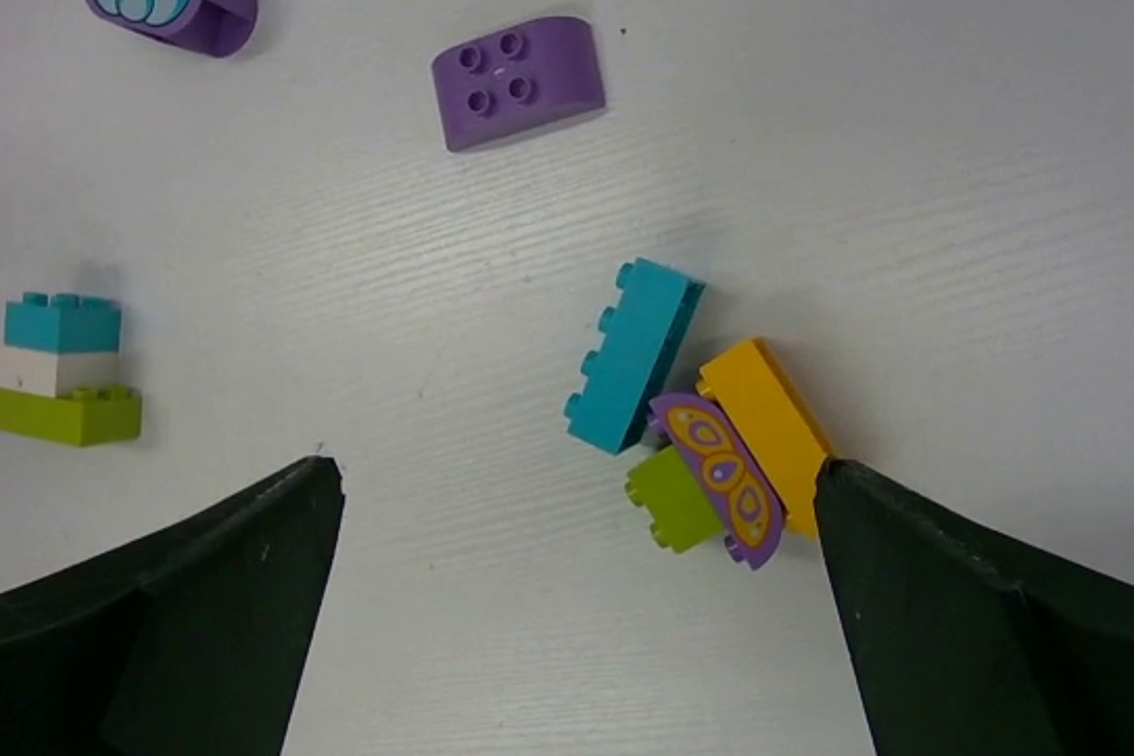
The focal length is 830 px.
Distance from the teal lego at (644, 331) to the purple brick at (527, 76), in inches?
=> I get 3.9 in.
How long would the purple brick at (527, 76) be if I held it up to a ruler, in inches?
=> 2.3 in end to end.
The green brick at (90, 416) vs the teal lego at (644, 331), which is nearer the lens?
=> The teal lego, I think.
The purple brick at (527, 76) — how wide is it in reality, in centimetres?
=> 3.5 cm wide.
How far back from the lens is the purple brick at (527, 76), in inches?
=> I'd estimate 11.2 in.
